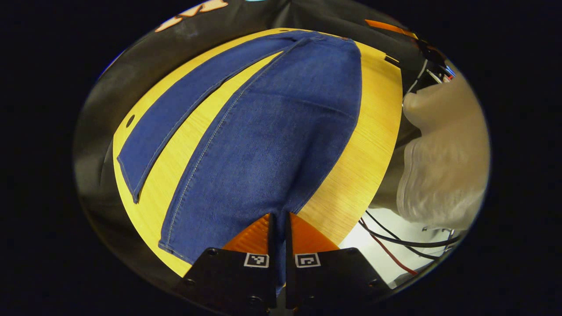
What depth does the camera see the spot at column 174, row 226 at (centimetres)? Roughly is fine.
about 13 centimetres
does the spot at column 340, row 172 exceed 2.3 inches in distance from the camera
yes
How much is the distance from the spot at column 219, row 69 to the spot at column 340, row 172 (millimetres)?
about 338 millimetres
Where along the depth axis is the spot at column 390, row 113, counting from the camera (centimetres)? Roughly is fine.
about 16 centimetres
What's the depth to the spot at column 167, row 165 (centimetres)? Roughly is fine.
about 16 centimetres
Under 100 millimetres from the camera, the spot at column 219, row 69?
no
